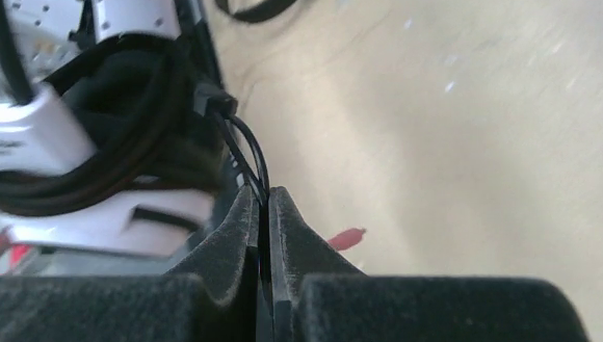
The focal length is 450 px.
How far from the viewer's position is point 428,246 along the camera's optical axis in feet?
1.171

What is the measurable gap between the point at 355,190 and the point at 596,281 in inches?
7.26

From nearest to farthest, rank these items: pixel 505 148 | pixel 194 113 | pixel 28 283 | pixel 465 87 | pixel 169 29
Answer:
pixel 28 283
pixel 194 113
pixel 169 29
pixel 505 148
pixel 465 87

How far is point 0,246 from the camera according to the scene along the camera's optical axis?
968mm

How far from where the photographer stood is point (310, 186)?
442 mm

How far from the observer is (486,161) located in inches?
13.20

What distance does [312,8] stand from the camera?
18.39 inches

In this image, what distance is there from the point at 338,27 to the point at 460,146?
17.4 cm

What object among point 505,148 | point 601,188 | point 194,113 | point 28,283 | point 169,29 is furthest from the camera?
point 505,148

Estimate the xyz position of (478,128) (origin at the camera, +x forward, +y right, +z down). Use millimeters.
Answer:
(341, 130, -32)

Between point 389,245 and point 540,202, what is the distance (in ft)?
0.386

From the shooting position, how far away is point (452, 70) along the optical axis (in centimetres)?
36.0

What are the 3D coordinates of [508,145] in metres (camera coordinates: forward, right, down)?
(0.326, 0.145, -0.019)

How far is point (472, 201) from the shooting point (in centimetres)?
33.8

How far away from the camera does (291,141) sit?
465mm

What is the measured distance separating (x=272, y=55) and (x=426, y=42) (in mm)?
184

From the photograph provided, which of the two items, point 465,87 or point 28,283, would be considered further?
point 465,87

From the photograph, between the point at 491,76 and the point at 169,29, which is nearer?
the point at 169,29

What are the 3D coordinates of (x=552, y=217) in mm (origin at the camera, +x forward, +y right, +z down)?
(304, 162, 30)

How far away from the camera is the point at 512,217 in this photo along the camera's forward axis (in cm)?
32.0

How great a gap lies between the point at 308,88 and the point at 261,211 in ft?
1.156

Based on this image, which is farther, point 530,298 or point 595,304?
point 595,304
